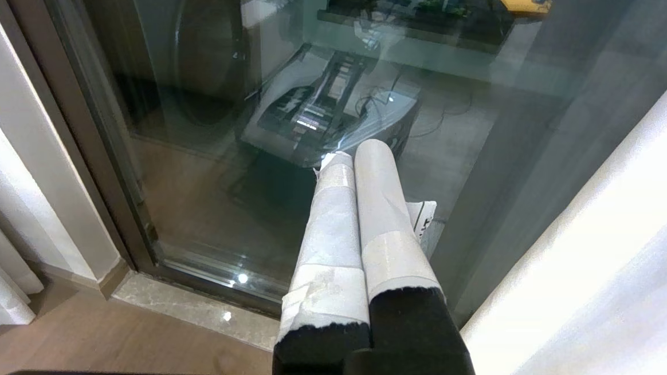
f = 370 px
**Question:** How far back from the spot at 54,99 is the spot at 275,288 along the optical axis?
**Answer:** Roughly 276 mm.

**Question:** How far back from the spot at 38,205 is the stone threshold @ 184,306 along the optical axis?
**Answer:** Roughly 199 mm.

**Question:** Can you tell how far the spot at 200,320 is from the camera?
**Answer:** Roughly 943 mm from the viewpoint.

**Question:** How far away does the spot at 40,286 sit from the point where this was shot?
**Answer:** Its depth is about 972 mm.

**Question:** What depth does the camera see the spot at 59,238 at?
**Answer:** It's roughly 850 mm from the lens.

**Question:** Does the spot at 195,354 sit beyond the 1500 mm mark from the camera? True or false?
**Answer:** False.

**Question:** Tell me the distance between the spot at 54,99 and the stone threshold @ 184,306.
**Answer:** 585 mm

